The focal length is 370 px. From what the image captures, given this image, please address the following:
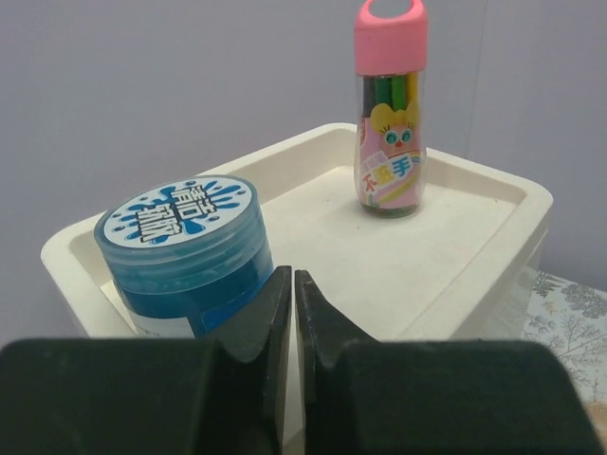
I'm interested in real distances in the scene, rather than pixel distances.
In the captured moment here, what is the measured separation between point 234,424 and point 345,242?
0.674 feet

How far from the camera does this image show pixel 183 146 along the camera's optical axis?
0.273 m

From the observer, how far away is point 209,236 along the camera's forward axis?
0.125 metres

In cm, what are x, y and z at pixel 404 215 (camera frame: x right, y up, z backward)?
(7.6, 1.1, -26.0)

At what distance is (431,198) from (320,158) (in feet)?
0.350

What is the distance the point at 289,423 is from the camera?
12.0cm

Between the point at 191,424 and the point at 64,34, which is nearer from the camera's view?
the point at 191,424

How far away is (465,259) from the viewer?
0.692ft

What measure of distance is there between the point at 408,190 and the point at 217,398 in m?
0.235

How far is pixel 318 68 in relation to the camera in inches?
13.42

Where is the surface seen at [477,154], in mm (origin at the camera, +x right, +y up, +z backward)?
(292, 122, -594)

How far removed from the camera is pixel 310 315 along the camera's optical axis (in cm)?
9.4

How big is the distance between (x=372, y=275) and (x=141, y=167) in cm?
17.2

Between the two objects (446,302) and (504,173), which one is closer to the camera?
(446,302)

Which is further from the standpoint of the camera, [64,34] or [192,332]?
[64,34]

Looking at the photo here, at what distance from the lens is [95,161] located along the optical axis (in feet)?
0.779

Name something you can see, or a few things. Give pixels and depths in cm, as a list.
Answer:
- round blue tub (185, 250): 12.3 cm
- pink tube (391, 114): 22.6 cm

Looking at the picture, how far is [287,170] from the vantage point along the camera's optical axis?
12.29 inches
